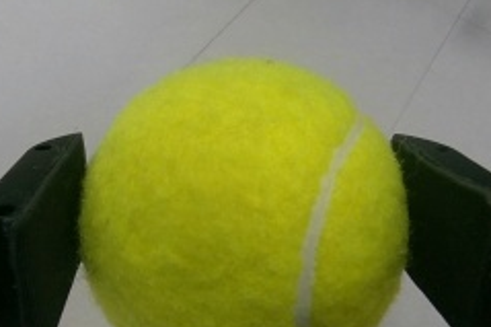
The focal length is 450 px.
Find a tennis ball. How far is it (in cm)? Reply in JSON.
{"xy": [245, 210], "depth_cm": 7.5}
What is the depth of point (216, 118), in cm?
8.0
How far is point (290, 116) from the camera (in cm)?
8.1
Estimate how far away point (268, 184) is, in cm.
7.6
